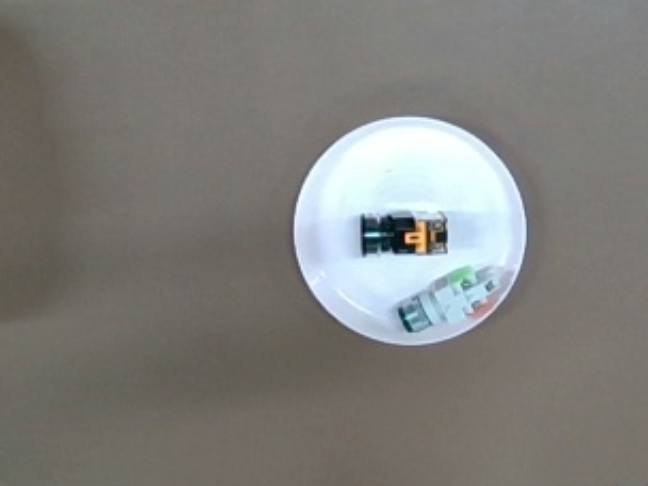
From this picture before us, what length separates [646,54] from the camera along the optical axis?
612mm

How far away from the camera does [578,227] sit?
649 mm

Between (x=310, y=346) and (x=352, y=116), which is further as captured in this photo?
(x=310, y=346)

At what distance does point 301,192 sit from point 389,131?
3.35 inches

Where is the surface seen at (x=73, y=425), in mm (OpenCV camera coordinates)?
(-214, 157, 751)

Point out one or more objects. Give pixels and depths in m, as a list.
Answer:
- pink plate (352, 284): 0.681 m

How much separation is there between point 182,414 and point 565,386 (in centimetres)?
32.8

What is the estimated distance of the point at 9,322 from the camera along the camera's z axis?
2.423 feet

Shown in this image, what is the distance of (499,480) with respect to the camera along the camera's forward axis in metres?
0.705

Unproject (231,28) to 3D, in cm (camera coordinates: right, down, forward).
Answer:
(-7.2, -17.0, 65.8)

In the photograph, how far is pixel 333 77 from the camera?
25.75 inches

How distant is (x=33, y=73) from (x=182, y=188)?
0.150 m

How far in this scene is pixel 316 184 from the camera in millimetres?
664

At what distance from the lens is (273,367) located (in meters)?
0.713

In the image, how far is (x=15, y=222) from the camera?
71.8cm

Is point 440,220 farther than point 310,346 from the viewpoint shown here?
No

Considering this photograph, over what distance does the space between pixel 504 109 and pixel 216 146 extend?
233mm
